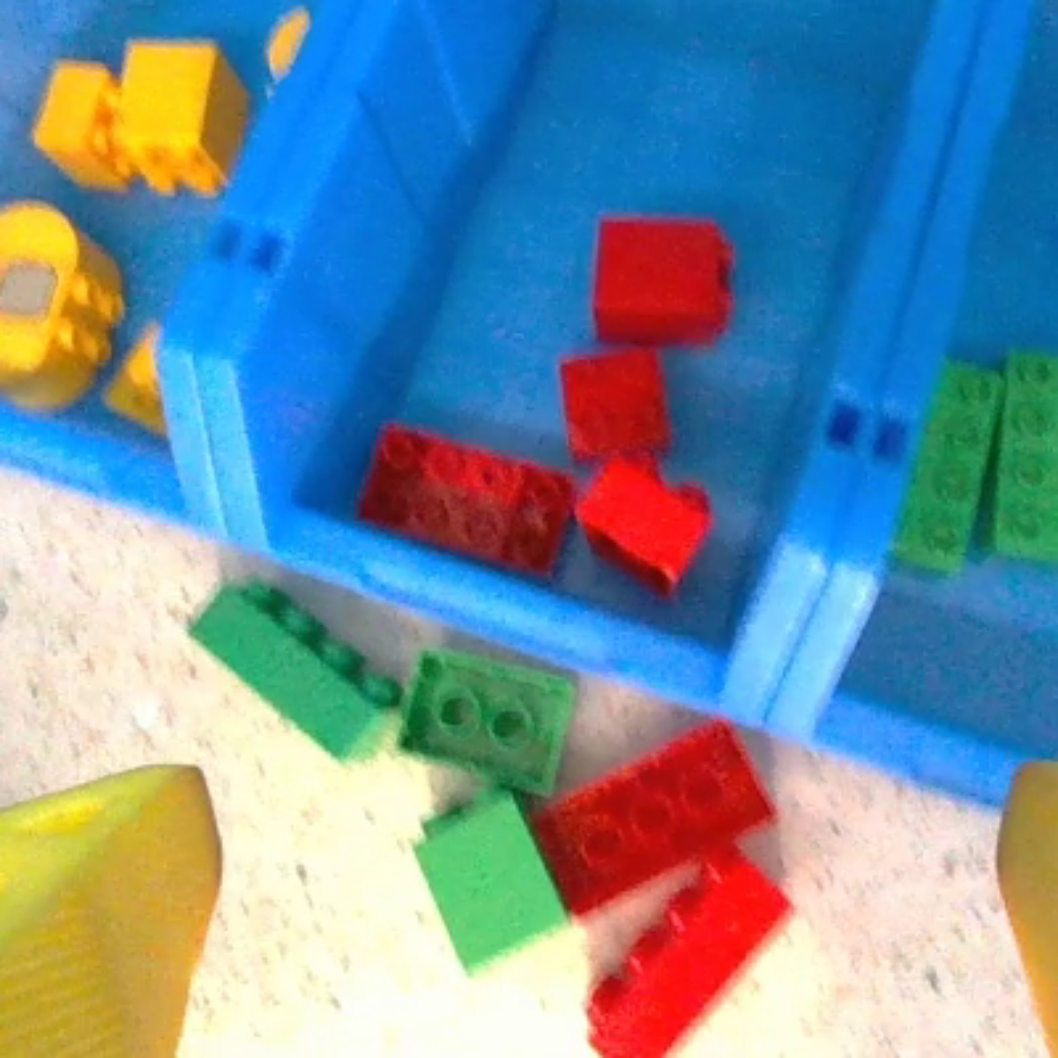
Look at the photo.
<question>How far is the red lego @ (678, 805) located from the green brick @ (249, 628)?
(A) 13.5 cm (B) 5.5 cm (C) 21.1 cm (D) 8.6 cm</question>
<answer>(A) 13.5 cm</answer>
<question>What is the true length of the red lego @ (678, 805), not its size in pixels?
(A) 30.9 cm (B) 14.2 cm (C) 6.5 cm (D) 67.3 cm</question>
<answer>(C) 6.5 cm</answer>
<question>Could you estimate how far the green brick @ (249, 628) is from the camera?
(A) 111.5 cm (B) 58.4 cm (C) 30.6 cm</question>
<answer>(C) 30.6 cm</answer>
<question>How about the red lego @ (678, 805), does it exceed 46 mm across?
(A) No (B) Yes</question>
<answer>(A) No</answer>
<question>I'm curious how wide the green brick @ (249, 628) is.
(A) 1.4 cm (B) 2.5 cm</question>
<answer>(B) 2.5 cm</answer>
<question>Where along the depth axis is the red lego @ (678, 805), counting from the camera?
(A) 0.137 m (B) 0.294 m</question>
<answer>(B) 0.294 m</answer>
